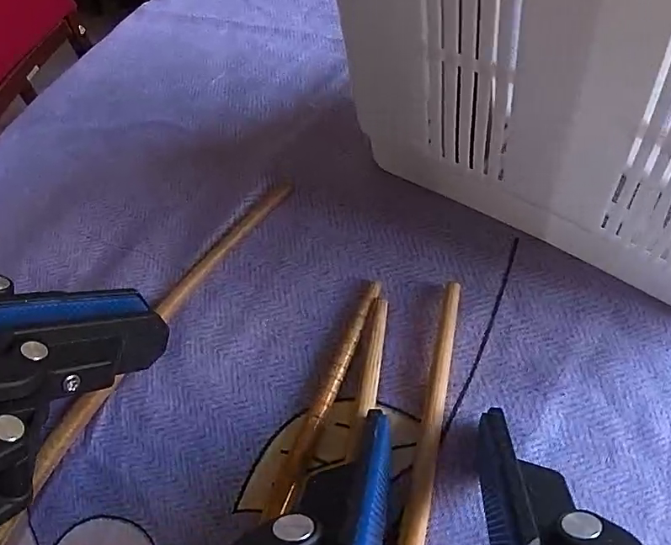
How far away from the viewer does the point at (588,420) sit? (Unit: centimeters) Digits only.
11.6
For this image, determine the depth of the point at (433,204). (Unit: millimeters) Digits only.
160
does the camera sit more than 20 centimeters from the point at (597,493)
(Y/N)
N
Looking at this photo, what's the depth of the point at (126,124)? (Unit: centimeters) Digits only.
21.5
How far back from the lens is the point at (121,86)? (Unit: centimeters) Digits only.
23.6
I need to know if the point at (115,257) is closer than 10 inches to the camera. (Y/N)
Y
